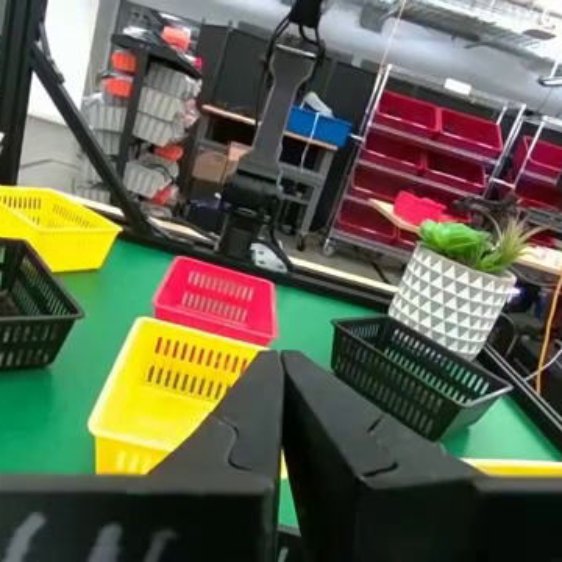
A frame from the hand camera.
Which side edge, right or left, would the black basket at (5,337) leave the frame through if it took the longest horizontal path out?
right
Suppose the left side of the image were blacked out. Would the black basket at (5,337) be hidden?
yes
